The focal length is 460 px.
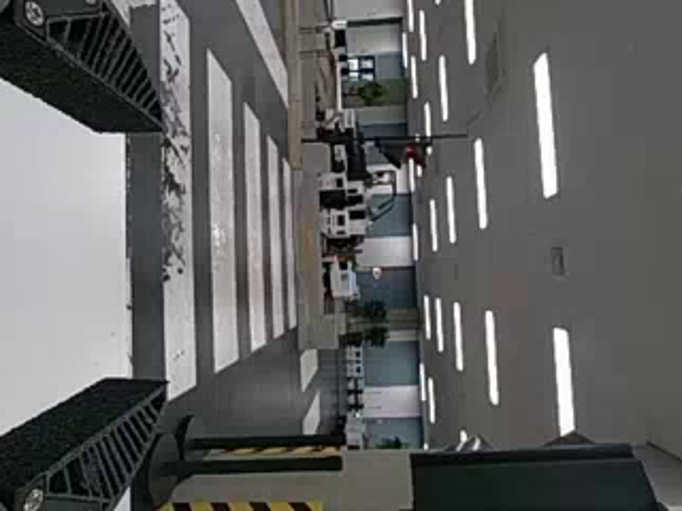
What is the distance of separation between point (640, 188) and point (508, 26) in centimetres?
309.1

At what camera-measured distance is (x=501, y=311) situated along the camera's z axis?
5787 mm

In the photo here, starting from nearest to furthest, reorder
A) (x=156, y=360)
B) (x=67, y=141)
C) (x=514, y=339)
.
(x=67, y=141) < (x=156, y=360) < (x=514, y=339)

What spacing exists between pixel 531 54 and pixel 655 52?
2002 millimetres

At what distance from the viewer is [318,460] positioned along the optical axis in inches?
84.94

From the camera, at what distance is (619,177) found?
296.9 centimetres

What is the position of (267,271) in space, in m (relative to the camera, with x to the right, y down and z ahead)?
(-0.758, 0.165, 4.772)

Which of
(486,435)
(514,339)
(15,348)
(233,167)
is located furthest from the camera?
(486,435)

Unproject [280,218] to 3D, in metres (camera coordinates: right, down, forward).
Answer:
(-0.736, -0.452, 5.607)

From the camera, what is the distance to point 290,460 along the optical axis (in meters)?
2.177

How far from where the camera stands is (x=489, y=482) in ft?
4.789

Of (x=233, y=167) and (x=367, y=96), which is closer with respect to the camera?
(x=233, y=167)

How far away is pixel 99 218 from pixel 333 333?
20.703 ft

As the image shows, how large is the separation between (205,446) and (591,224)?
9.847 ft

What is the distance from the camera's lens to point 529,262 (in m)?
4.722

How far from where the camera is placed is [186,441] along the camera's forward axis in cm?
247.9

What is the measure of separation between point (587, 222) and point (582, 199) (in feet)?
0.628

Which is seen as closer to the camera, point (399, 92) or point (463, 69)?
point (463, 69)

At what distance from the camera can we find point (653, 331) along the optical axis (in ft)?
8.814

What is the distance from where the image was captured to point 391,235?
13.749 m

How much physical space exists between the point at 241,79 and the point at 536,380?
4.045 meters

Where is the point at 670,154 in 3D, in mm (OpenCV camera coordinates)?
(1764, -543, 2471)

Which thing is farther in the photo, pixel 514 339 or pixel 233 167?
pixel 514 339
